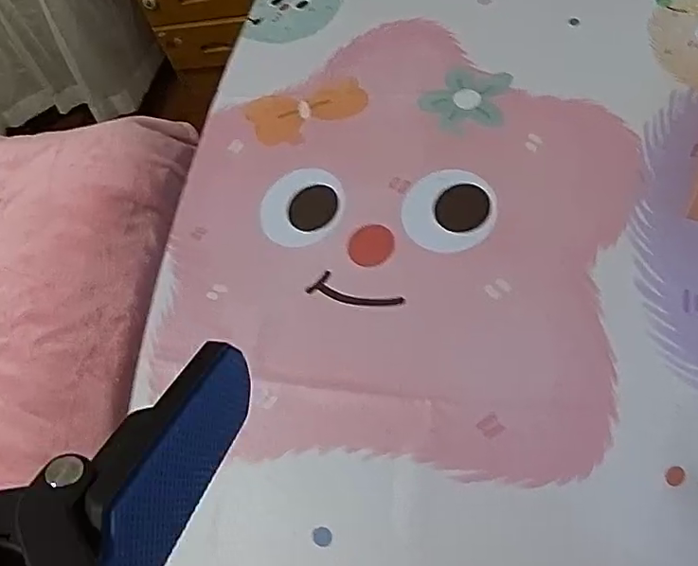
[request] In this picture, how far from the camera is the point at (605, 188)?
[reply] About 38.7 cm.
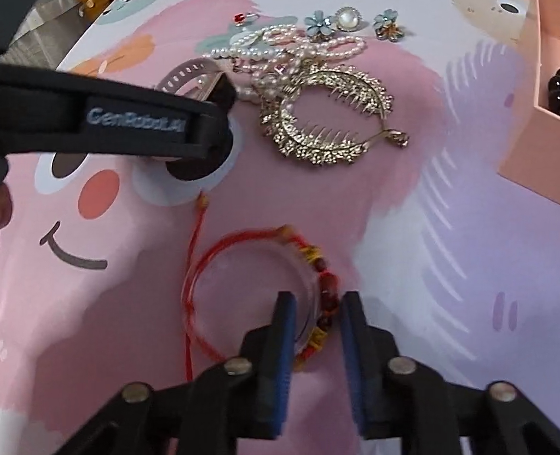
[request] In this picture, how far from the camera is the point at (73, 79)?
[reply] About 6.1 cm.
